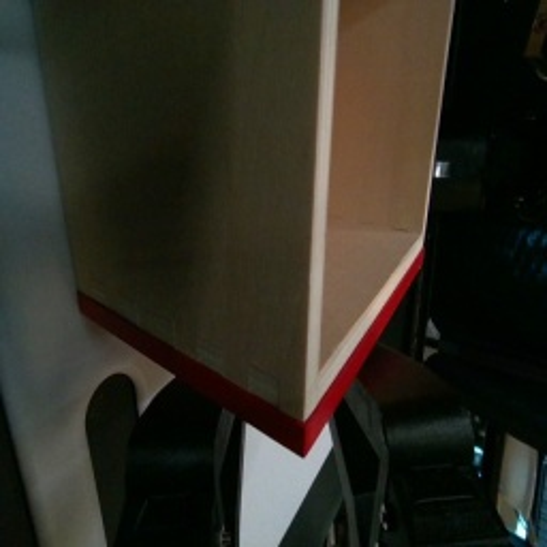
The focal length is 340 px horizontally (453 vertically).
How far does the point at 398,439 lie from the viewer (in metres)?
0.071

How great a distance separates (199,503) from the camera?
69mm

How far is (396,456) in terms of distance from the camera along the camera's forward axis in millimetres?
71

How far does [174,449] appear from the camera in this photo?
0.070 meters
